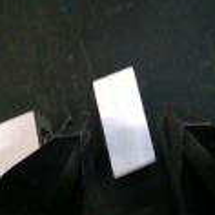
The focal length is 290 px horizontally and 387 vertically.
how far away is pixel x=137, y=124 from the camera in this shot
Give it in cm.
14.0cm, roughly.
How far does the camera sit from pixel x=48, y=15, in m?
0.185m.
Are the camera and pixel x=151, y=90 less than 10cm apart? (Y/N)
N
